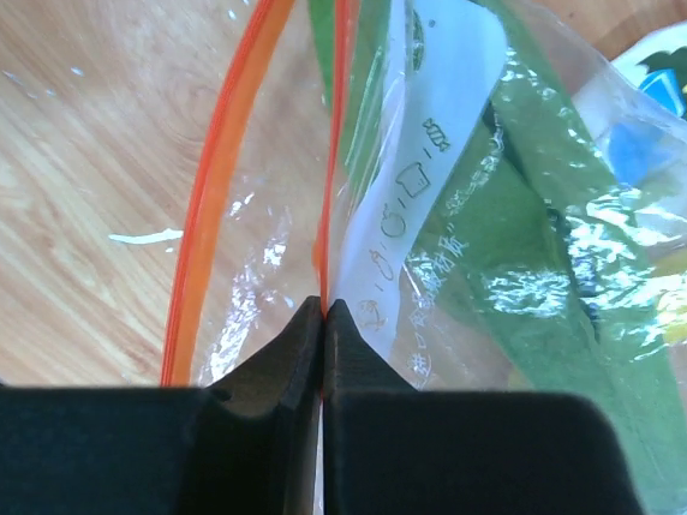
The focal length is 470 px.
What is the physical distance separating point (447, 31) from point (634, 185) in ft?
0.334

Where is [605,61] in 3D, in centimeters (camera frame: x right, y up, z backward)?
(10.8, 8.1, -18.8)

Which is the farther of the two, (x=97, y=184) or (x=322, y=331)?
(x=97, y=184)

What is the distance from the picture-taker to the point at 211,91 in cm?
19.3

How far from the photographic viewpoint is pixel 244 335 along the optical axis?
236 mm

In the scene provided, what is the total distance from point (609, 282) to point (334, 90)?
0.470ft

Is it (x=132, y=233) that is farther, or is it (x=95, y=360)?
(x=95, y=360)

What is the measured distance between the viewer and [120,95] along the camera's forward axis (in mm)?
190

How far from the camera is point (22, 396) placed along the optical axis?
0.110 ft

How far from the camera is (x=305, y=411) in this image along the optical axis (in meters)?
0.040

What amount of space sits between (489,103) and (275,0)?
9.4cm

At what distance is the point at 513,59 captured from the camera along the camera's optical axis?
0.180 meters

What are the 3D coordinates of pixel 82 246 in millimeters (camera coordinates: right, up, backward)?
(-119, 5, -212)

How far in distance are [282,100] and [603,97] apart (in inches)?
5.23

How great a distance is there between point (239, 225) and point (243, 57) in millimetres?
72

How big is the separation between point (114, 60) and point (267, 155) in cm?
7.1

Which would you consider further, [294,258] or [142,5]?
[294,258]

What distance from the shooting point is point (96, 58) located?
18.4cm

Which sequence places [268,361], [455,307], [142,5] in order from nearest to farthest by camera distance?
[268,361]
[142,5]
[455,307]

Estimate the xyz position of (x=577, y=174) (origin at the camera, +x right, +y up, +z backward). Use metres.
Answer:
(0.098, 0.035, -0.193)

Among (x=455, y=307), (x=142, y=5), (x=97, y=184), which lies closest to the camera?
(x=142, y=5)

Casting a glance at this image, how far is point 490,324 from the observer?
22.2 cm

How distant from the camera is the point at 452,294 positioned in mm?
221
